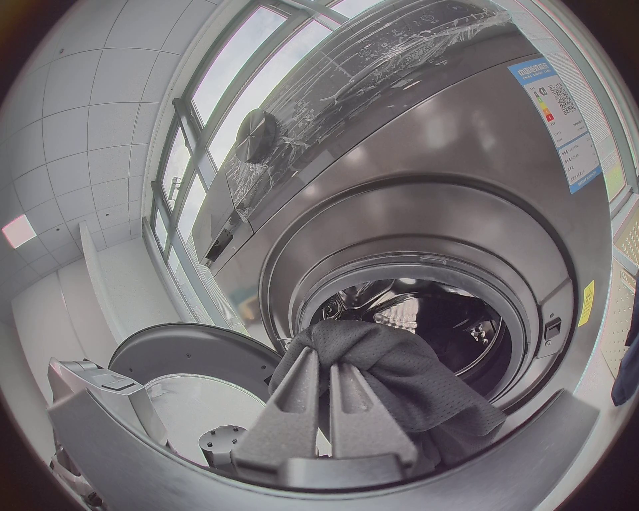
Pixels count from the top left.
Prompt: For this image, is the point at column 266, row 289 less than 14 in away from the camera?
Response: Yes

Prompt: Of the two, the point at column 186, row 289 and the point at column 243, row 189, which is closest to the camera?
Response: The point at column 243, row 189

Prompt: how far away is the point at column 186, row 289 from the point at column 243, row 189
Response: 123.0 in

